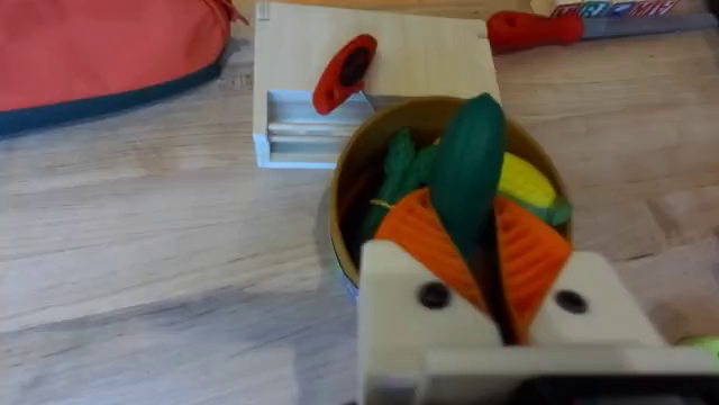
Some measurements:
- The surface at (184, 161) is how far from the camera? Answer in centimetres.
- Approximately 32.8 cm.
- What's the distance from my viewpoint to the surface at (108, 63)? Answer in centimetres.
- Approximately 27.7 cm.
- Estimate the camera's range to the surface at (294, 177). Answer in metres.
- Approximately 0.337 m.
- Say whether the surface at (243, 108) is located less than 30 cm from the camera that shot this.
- No.
